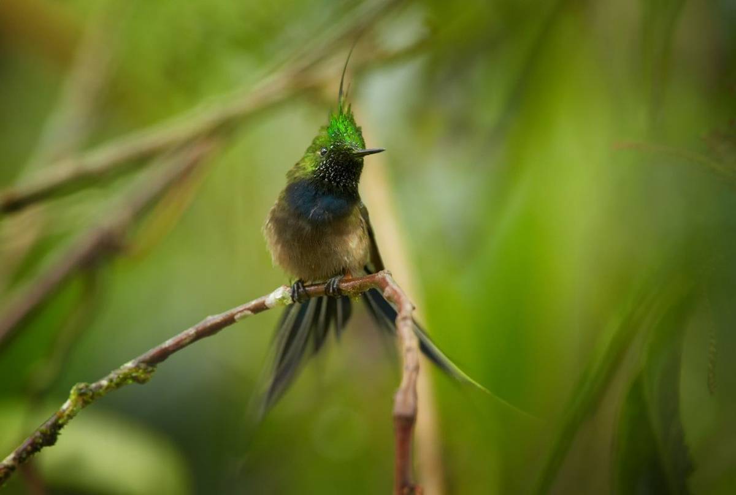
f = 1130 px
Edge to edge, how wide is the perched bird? 0.029 m.
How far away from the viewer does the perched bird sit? 0.309 m.
